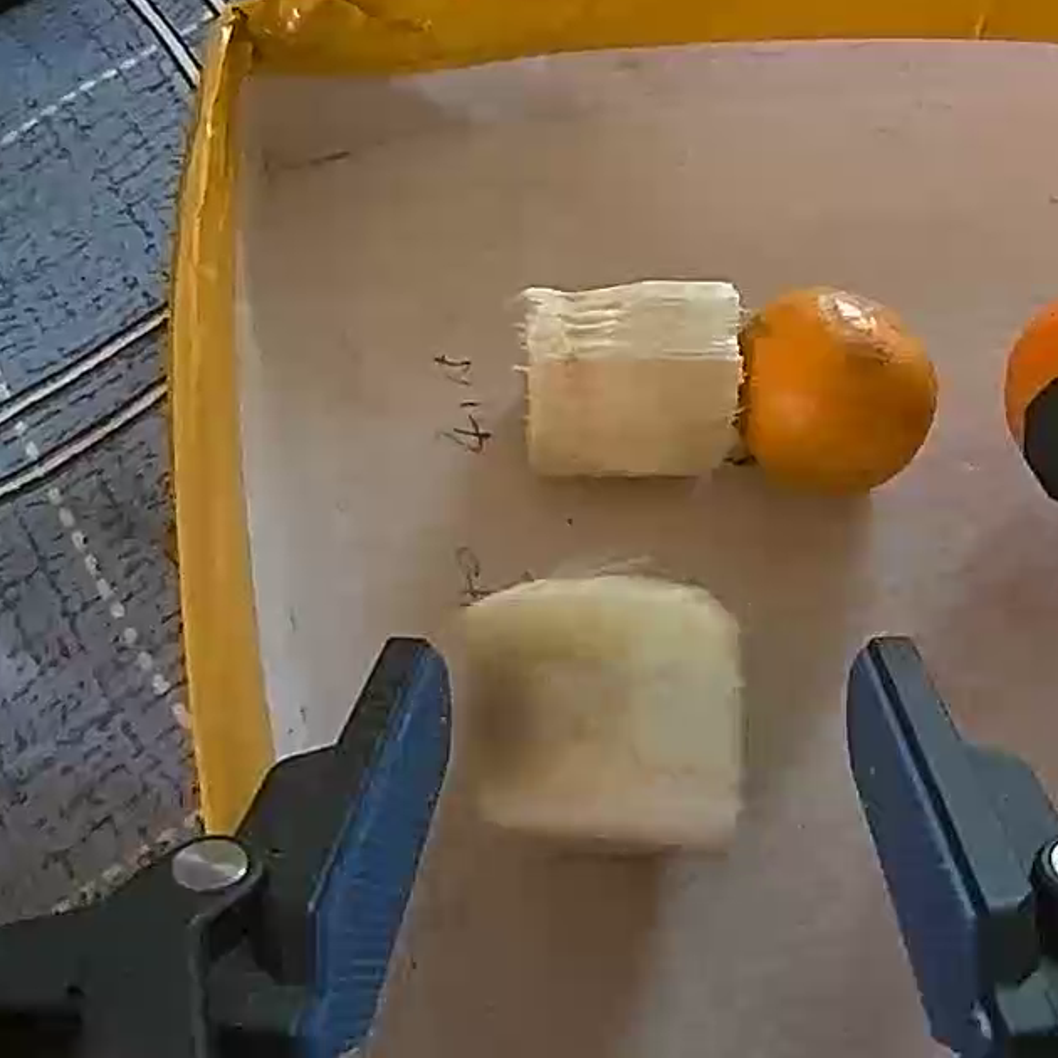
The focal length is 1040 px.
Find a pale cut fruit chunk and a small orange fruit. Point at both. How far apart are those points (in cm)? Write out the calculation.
Pale cut fruit chunk: pixel (632, 373), depth ~ 15.3 cm
Small orange fruit: pixel (837, 403), depth ~ 15.3 cm
Difference across the image ~ 3.1 cm
Depth difference = 15.3 - 15.3 = 0.0 cm
Distance = sqrt(difference across the image**2 + depth difference**2) = sqrt(3.1**2 + 0.0**2) = 3.1 cm
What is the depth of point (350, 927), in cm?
7.4
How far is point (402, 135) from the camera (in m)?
0.20
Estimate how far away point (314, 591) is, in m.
0.16
